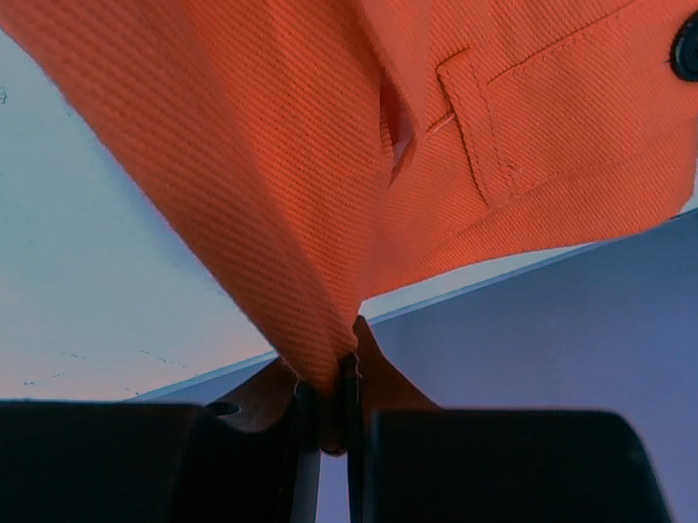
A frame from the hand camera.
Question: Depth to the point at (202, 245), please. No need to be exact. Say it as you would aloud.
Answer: Eight centimetres.

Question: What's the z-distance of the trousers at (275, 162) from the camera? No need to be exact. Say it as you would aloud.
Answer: Eleven centimetres.

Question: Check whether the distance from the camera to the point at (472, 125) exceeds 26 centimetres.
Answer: No.

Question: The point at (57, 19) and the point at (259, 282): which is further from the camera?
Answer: The point at (259, 282).

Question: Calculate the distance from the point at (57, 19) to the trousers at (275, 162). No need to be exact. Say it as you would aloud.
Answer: Five centimetres.

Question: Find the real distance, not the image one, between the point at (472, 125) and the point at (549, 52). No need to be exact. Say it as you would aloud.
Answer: Three centimetres.

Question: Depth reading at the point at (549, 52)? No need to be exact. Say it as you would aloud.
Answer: Thirteen centimetres.

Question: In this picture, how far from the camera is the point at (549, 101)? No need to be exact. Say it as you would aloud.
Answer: Fourteen centimetres.

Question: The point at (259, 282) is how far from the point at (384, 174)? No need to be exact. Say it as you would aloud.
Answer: Five centimetres.

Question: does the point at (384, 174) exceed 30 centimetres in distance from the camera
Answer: No.

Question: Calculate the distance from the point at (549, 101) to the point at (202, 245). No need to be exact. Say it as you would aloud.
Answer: Eleven centimetres.

